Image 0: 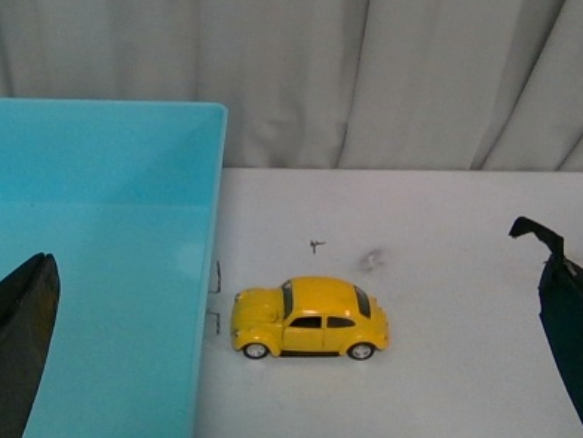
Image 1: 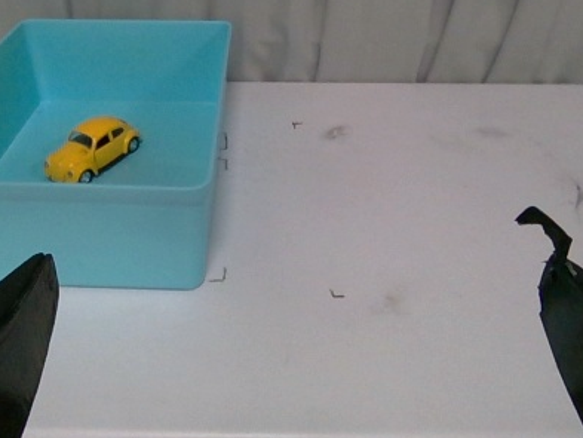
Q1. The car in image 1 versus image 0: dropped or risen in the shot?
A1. risen

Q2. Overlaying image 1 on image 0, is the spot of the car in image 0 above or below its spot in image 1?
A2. below

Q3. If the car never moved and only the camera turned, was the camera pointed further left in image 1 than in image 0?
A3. no

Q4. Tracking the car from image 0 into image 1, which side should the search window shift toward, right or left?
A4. left

